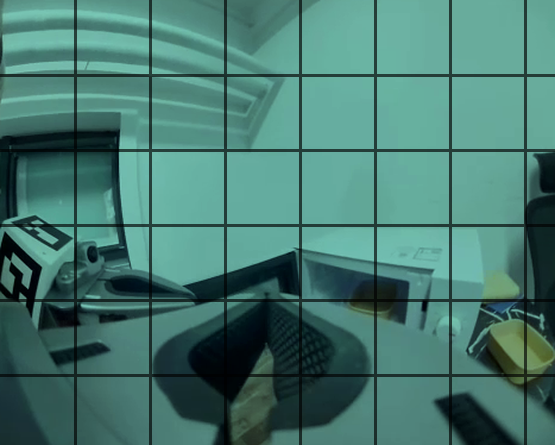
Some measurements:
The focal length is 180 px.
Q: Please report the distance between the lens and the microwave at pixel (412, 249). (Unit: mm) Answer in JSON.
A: {"estimate_mm": 332}
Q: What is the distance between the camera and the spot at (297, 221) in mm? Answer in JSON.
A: {"estimate_mm": 1217}
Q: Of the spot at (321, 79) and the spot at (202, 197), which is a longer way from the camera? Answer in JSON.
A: {"estimate": "spot at (202, 197)"}
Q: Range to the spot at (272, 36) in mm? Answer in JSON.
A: {"estimate_mm": 1058}
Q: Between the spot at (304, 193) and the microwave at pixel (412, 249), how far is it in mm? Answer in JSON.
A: {"estimate_mm": 853}
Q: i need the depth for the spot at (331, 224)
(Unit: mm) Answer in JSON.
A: {"estimate_mm": 1040}
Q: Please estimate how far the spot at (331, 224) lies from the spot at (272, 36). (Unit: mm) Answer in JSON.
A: {"estimate_mm": 1618}
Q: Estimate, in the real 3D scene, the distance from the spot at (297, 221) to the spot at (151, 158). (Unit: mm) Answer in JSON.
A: {"estimate_mm": 1043}
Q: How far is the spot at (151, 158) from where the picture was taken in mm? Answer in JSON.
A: {"estimate_mm": 930}
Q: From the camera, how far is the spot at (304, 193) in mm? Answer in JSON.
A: {"estimate_mm": 1142}
